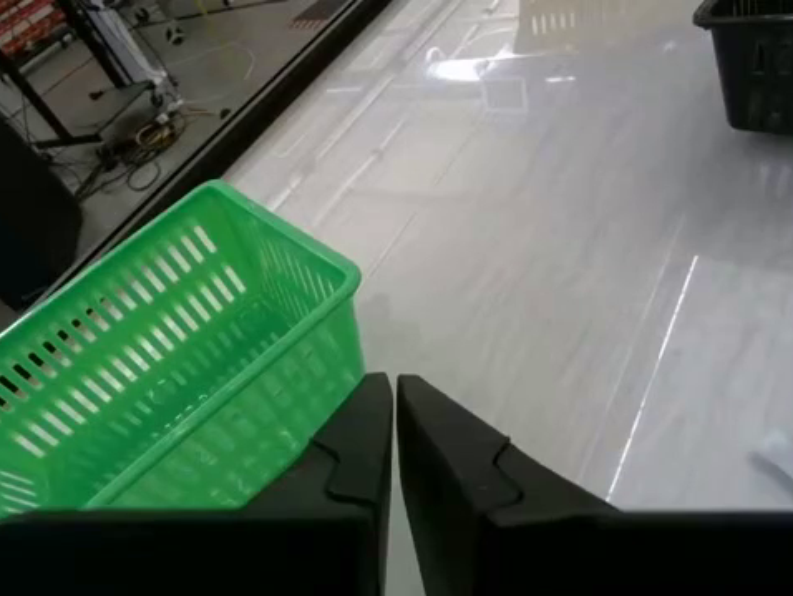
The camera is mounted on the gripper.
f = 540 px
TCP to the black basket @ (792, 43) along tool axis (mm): 98
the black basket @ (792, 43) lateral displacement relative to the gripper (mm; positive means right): +137
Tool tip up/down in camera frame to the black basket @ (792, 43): up
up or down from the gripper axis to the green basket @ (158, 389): down
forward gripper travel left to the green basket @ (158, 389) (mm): 117
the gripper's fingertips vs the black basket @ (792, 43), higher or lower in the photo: lower
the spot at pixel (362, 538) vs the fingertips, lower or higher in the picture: lower
